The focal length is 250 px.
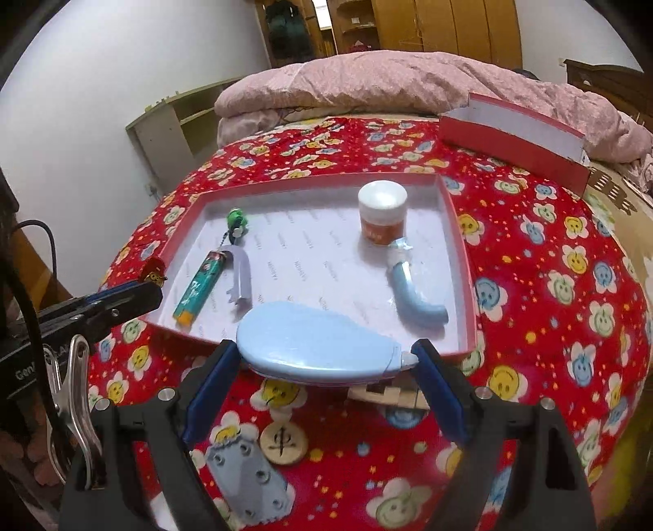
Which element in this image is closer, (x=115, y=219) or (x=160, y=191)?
(x=115, y=219)

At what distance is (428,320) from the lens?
15.7 centimetres

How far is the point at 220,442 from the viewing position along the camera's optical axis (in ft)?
0.451

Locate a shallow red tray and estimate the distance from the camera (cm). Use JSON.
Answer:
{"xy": [460, 261], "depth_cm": 16.9}

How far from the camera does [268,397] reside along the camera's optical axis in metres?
0.161

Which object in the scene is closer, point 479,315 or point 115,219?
point 479,315

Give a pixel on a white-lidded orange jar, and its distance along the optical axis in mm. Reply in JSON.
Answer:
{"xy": [381, 213], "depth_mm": 186}

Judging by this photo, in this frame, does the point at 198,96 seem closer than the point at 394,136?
No

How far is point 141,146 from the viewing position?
1.095 metres

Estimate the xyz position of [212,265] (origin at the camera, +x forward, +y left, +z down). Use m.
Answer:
(0.227, 0.110, -0.009)

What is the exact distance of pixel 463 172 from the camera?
0.878 ft

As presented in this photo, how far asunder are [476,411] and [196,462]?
194 millimetres

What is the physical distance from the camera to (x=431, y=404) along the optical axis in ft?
0.275

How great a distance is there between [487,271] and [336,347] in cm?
15.6

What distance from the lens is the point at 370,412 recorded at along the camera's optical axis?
0.145 meters

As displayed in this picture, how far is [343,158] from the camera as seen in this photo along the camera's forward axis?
1.115 ft

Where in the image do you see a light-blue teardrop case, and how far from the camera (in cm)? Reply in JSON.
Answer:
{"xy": [318, 346], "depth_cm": 10.6}

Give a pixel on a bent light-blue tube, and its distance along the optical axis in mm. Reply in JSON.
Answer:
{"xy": [412, 294], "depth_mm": 167}

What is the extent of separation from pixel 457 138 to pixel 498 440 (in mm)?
441

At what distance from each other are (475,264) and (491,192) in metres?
0.116

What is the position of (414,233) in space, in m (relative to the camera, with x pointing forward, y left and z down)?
(0.219, -0.081, -0.037)
